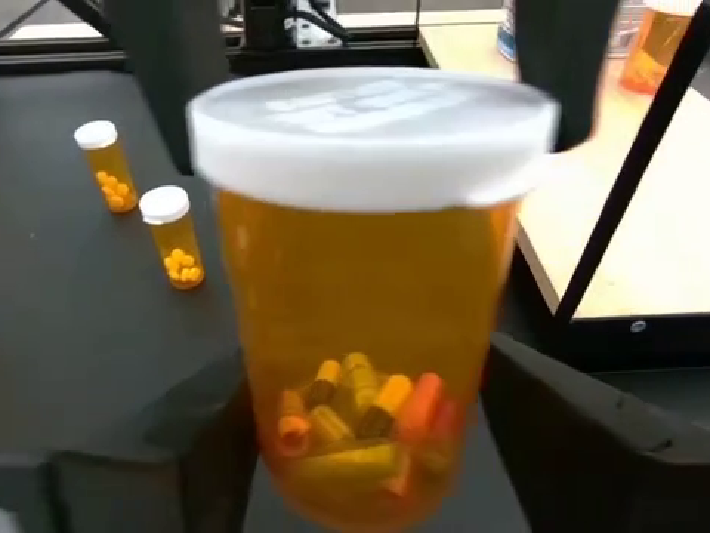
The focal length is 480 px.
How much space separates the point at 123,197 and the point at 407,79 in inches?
12.72

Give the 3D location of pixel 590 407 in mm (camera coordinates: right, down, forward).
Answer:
(34, 20, 71)

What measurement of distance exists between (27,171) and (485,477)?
1.351ft

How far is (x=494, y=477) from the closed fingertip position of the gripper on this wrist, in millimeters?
148

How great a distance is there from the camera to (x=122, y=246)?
1.054 feet

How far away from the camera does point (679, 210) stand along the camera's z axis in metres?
0.291

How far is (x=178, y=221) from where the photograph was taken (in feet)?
0.854

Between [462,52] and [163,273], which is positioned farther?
[462,52]

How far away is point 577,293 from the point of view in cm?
21.8

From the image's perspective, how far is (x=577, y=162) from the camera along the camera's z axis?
32.9 centimetres

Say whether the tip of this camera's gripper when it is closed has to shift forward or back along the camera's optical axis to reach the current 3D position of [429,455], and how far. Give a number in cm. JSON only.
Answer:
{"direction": "back", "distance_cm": 3.5}

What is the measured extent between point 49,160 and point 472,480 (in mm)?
408

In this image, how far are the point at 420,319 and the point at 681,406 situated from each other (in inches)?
9.95

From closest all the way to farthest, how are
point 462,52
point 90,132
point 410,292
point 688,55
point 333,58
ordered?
point 410,292, point 688,55, point 90,132, point 462,52, point 333,58

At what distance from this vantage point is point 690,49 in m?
0.142

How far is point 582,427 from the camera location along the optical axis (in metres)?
0.071

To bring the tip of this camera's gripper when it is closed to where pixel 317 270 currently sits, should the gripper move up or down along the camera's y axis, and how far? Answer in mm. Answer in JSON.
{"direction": "up", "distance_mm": 18}

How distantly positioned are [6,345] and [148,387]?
9.4 centimetres

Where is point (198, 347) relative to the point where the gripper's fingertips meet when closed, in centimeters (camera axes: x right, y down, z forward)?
(-9.2, 2.7, 15.6)

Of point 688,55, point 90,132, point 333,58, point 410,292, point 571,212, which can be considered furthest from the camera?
point 333,58

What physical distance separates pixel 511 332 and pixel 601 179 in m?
0.120

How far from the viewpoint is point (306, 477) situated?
76 millimetres

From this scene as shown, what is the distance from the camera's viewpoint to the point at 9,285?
29.3 centimetres

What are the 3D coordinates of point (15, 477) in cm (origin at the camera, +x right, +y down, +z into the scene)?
(-2.5, 1.5, 3.3)

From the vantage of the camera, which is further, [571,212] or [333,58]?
[333,58]

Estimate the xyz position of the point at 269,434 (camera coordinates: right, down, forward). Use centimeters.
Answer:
(-1.4, 2.8, 7.7)

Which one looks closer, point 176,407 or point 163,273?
point 176,407
